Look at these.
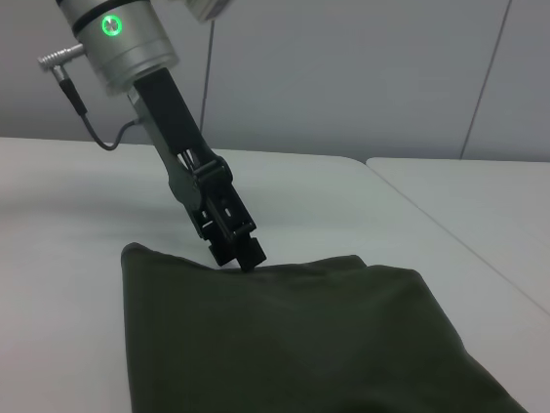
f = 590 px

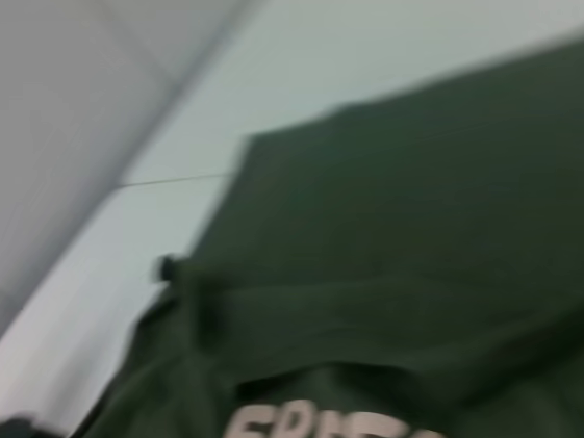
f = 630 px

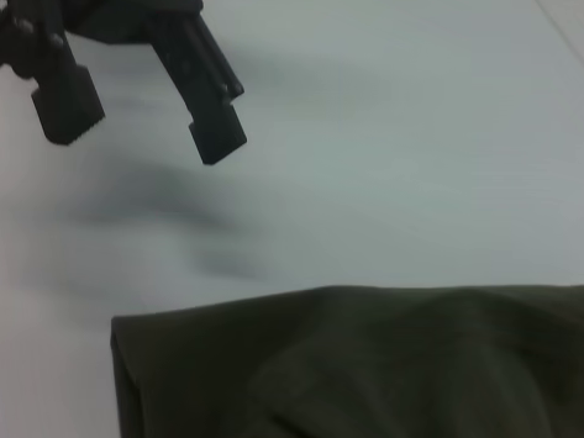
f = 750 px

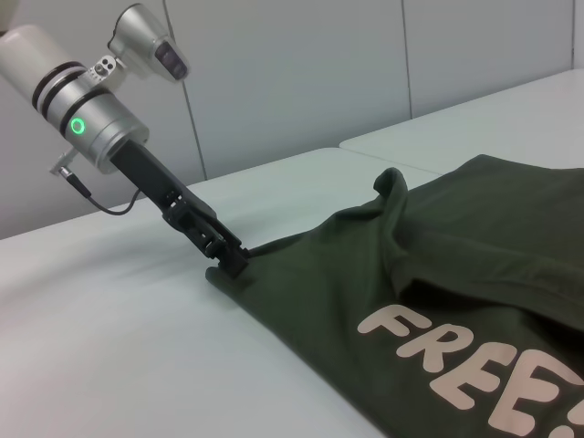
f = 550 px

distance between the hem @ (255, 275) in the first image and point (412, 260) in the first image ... 6.8 inches.
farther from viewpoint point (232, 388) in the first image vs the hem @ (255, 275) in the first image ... The hem @ (255, 275) in the first image.
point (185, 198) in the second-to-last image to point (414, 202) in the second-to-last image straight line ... 5.4 inches.
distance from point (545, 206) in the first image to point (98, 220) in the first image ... 21.7 inches.
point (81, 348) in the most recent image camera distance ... 17.9 inches.
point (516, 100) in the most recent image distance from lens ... 39.8 inches.
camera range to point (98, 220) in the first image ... 20.8 inches.
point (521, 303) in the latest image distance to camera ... 13.9 inches.
